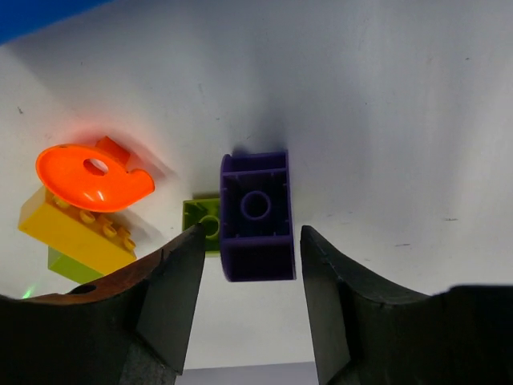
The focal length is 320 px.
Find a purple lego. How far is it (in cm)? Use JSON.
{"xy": [257, 240], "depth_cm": 13.6}
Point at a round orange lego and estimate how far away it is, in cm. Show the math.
Pixel: (90, 176)
Endpoints: (46, 186), (137, 169)
Size in pixels = sqrt((137 - 46)^2 + (186 - 169)^2) = 93 px
True size ≈ 4.9 cm
Distance from the camera = focal length * true size / size in pixels = 320 * 4.9 / 93 = 16.9 cm
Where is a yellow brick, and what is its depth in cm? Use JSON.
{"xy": [84, 236], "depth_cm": 18.1}
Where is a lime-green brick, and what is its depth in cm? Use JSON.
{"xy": [66, 266], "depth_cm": 19.5}
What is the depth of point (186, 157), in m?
0.169
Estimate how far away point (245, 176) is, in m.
0.144
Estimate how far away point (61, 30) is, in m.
0.122
